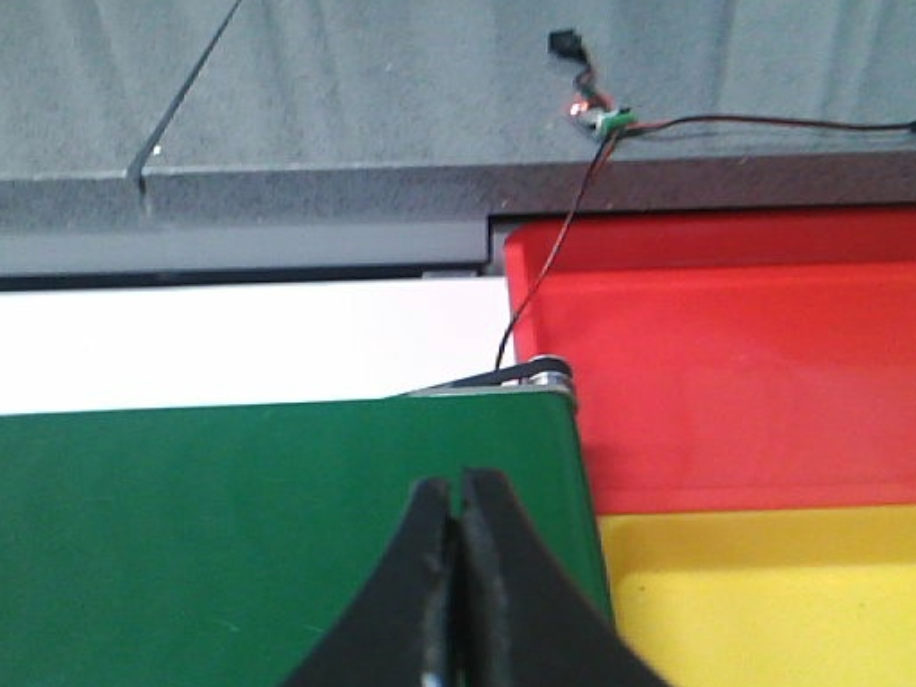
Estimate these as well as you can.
Advance the TCP 0.4 meters along its approach direction: would it remain short of the yellow tray seen at column 832, row 628? Reply YES or NO.
NO
Find the left/right offset of the yellow tray seen at column 832, row 628 relative to the tips of the gripper. Round it.
right: 0.16 meters
vertical offset, wrist-cam image, gripper line to the yellow tray seen at column 832, row 628
Round it.
down: 0.20 meters
